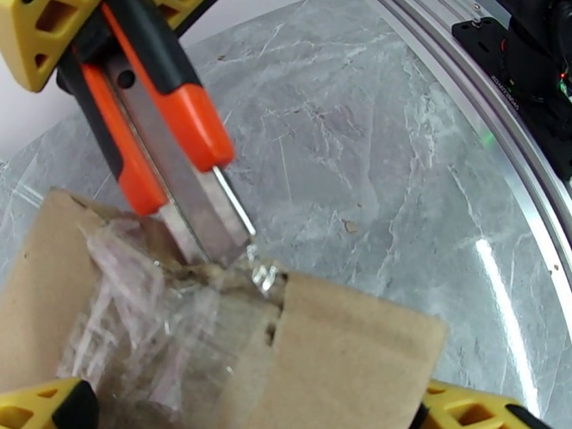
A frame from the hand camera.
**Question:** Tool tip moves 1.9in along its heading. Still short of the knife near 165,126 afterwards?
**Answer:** No

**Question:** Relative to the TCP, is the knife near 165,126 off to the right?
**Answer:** No

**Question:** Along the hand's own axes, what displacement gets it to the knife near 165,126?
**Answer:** 0.8in left, 2.6in up, 1.1in forward

